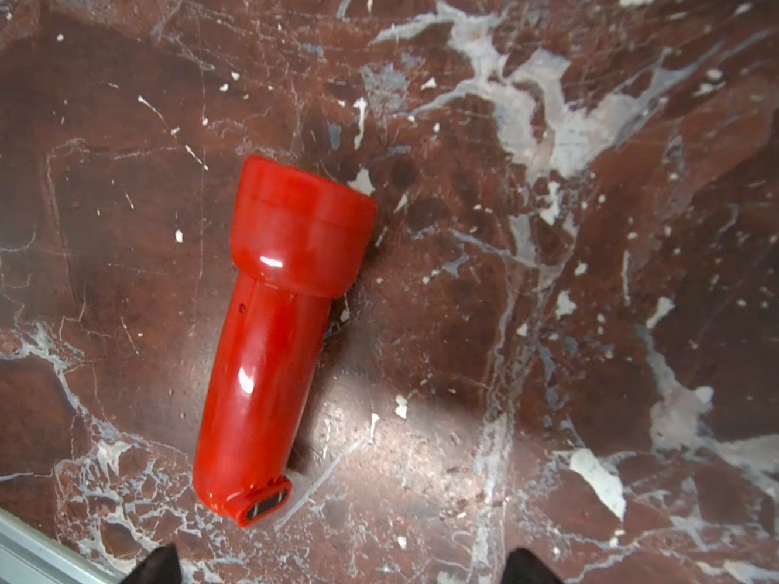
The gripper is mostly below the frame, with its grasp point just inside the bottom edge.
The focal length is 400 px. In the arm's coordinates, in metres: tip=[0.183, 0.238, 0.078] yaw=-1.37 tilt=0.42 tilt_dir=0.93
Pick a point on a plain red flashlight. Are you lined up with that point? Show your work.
Plain red flashlight: pixel (301, 218)
Where the gripper would land: (389, 445)
Gap right in the picture: about -0.020 m
Gap up in the picture: about 0.079 m
Picture right, in the arm's axes = (cos(yaw), sin(yaw)) = (cos(-1.37), sin(-1.37)) = (0.199, -0.980)
Picture up, in the arm's axes = (-sin(yaw), cos(yaw)) = (0.980, 0.199)
Move = gap right * picture right + gap up * picture up = -0.020 * (0.199, -0.980) + 0.079 * (0.980, 0.199) = (0.073, 0.035) m
New position = tip + move = (0.183, 0.238) + (0.073, 0.035) = (0.256, 0.273) m
Distance to move = sqrt(0.073^2 + 0.035^2) = 0.081 m
Lined up (within 0.02 m)? 0.081 >= 0.02, so no
